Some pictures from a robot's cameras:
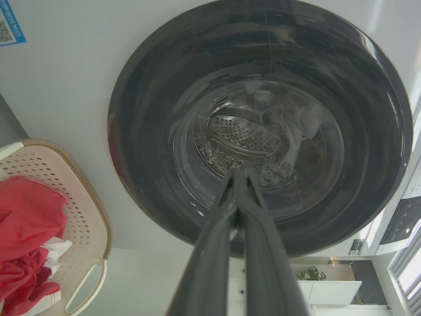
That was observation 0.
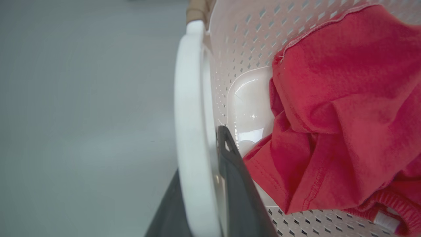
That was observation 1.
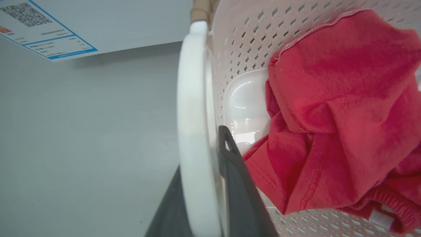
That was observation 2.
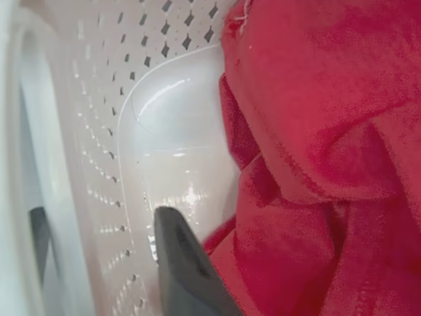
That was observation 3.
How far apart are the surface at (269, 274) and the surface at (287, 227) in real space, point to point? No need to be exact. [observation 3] Roughly 2 centimetres.
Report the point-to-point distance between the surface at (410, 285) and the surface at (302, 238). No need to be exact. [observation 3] Roughly 4 centimetres.
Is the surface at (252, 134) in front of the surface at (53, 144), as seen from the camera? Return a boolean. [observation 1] True
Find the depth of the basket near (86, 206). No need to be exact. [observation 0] Roughly 44 centimetres.
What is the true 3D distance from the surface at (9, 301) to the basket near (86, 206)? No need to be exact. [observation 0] Roughly 18 centimetres.
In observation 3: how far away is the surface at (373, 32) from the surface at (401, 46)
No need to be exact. Roughly 1 centimetre.
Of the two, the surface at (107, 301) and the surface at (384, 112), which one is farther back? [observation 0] The surface at (107, 301).
